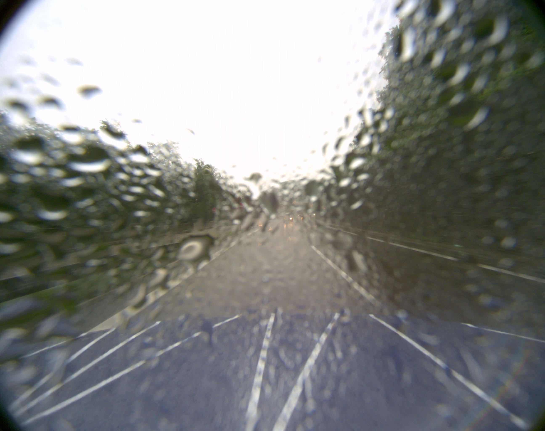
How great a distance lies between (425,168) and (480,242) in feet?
17.5

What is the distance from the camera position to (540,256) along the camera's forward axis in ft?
17.0

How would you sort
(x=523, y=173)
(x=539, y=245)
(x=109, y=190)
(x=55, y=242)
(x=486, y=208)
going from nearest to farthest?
(x=539, y=245)
(x=523, y=173)
(x=486, y=208)
(x=55, y=242)
(x=109, y=190)

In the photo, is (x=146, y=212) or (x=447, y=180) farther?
(x=146, y=212)

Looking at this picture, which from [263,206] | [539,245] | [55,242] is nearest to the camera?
[539,245]

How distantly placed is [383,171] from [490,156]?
826 centimetres

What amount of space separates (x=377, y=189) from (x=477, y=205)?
8.47m

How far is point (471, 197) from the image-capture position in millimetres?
7425

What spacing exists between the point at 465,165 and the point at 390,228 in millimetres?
5091

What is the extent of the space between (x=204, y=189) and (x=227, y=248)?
1376 inches

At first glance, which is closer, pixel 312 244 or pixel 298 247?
pixel 298 247

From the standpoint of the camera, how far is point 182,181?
109 feet

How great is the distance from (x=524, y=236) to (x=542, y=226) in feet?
1.45

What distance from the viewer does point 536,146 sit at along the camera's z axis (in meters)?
5.84

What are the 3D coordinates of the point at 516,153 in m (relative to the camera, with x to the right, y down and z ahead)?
(8.05, -2.12, 6.35)

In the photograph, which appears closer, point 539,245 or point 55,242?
point 539,245

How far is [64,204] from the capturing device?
15162mm

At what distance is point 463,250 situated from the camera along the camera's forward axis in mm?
7182

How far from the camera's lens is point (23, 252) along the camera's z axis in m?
8.58

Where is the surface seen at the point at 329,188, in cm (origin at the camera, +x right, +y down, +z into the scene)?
(1142, -601, 3900)

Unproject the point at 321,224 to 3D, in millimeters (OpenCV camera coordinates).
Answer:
(7256, 994, 28819)

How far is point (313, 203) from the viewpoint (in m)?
3.00

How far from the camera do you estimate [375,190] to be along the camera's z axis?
15.9m
